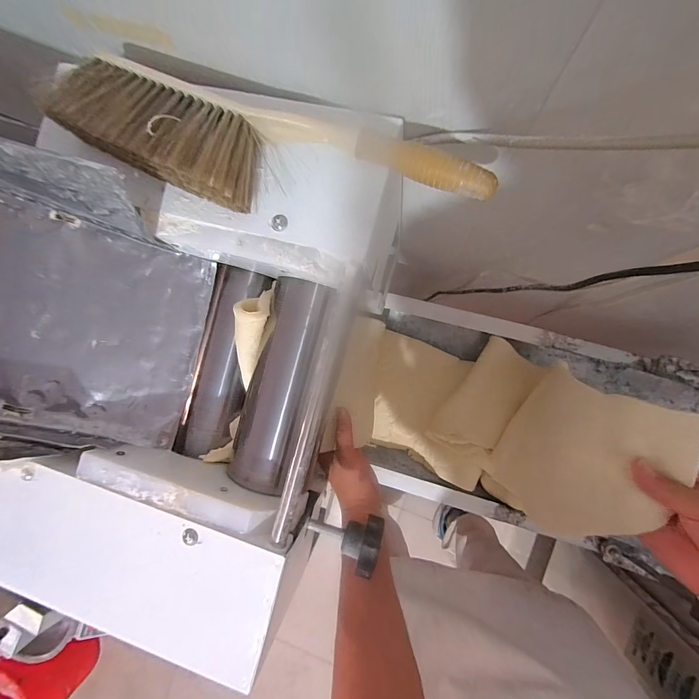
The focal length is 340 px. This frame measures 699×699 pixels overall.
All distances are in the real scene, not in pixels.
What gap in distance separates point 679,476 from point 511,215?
1.062 ft

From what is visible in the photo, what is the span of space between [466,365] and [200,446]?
1.665ft

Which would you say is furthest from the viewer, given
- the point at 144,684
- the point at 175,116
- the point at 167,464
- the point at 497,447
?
the point at 144,684

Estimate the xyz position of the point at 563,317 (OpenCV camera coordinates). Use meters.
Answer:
(0.434, -0.065, 0.692)

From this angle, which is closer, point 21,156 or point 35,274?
point 21,156

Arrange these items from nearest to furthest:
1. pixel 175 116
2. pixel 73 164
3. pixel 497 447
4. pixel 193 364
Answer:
pixel 73 164, pixel 175 116, pixel 193 364, pixel 497 447

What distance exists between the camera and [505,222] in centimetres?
43.9

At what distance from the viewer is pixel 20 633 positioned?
2.734ft

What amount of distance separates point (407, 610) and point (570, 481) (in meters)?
0.38

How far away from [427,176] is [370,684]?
1.492 feet

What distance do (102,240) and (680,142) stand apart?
49.3 cm

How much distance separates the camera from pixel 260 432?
362 millimetres

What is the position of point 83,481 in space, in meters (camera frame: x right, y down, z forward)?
(-0.258, 0.128, 0.332)

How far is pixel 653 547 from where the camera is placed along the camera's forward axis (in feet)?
1.12

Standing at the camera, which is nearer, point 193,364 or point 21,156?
point 21,156

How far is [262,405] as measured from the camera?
36.5cm

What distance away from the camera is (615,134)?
0.23 metres

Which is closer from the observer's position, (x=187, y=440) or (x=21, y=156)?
(x=21, y=156)

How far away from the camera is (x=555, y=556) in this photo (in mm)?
991

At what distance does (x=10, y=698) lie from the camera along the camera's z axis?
1.12 m

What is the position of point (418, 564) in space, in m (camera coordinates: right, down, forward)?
(0.145, 0.449, 0.712)

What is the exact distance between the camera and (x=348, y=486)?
442 mm

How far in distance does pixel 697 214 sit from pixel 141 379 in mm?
516
